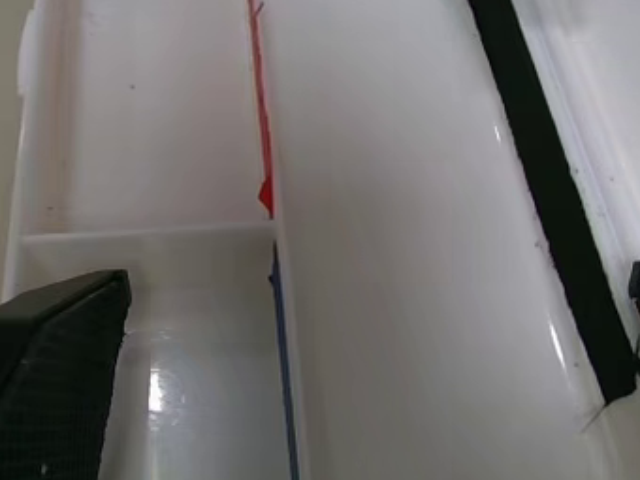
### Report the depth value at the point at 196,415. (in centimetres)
Around 10.5 centimetres.

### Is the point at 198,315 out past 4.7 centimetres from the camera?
Yes

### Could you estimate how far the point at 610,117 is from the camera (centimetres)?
It's 11.3 centimetres away.

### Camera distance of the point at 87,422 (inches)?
That's 3.3 inches.

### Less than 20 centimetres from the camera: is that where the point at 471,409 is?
Yes

